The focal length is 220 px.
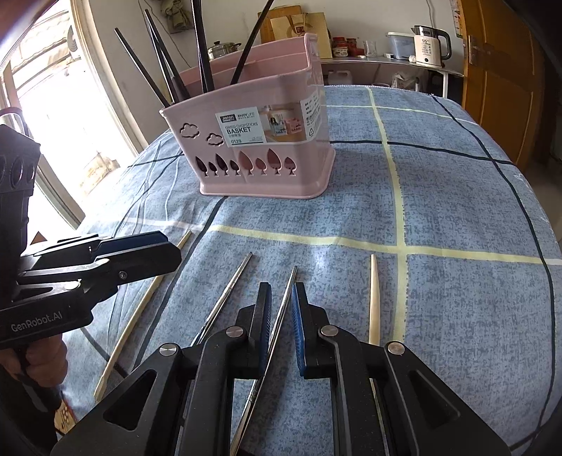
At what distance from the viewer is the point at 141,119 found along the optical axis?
3.364 feet

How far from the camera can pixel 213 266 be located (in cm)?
16.4

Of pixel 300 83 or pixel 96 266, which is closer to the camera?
pixel 96 266

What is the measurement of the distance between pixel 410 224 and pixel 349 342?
0.115 meters

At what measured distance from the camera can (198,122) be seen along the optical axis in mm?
161

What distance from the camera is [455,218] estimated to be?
133 mm

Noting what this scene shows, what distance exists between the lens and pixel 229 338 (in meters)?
0.073

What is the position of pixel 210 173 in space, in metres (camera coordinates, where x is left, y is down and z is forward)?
(0.072, -0.065, 0.212)

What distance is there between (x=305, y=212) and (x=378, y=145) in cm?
13.7

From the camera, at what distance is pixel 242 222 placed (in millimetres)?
187

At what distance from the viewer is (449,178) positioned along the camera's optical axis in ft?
0.529

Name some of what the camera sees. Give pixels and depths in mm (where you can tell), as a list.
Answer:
- kettle (430, 46)
- wooden door (502, 70)
- window (53, 105)
- tablecloth (457, 196): 146 mm

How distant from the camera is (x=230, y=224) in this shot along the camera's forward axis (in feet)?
0.617

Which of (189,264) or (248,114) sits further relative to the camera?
(189,264)

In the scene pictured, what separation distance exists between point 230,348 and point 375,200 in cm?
15.5

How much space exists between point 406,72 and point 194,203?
1438mm

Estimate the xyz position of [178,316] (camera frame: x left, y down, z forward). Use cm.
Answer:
(7.6, 6.1, 14.2)

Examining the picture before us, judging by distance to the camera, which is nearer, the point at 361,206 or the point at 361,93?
the point at 361,206
